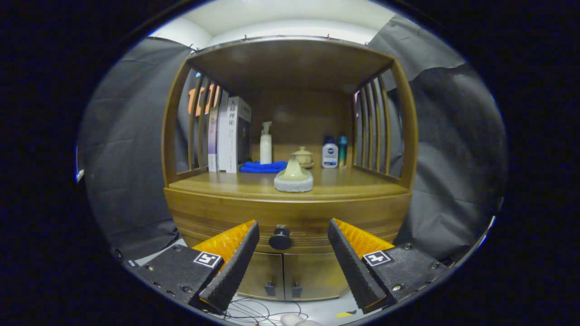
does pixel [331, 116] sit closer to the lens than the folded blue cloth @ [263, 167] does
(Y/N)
N
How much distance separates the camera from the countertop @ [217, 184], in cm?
27.7 cm
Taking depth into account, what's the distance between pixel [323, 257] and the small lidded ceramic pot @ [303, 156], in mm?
362 mm
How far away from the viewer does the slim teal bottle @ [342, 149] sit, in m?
0.548 m
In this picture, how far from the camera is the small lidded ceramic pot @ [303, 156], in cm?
49.5 cm
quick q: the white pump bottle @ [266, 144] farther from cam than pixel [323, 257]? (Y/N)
Y
